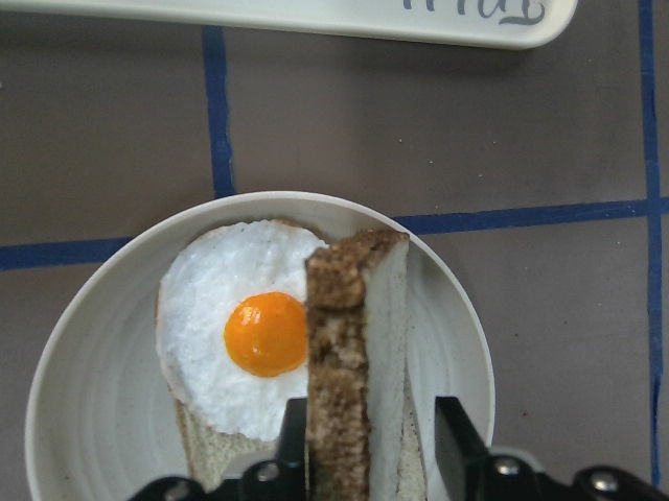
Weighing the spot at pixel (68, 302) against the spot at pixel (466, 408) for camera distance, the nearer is the spot at pixel (68, 302).
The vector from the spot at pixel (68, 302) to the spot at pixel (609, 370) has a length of 286mm.
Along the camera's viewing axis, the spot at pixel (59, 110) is 200mm out.
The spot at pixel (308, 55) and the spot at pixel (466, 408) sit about 184mm from each other.
